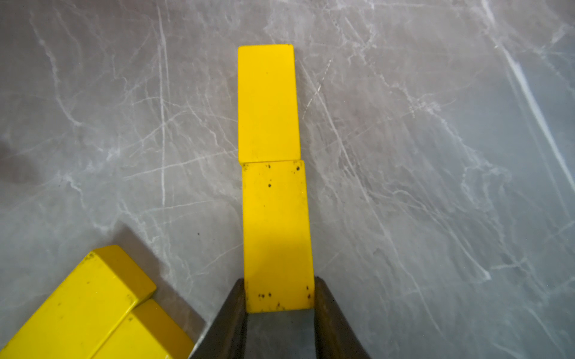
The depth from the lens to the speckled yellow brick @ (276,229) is 0.092 meters.
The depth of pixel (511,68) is 0.127 meters.
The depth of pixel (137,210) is 0.107 meters.
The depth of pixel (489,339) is 0.098 meters.
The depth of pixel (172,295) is 0.100 meters.
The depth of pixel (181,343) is 0.091 meters.
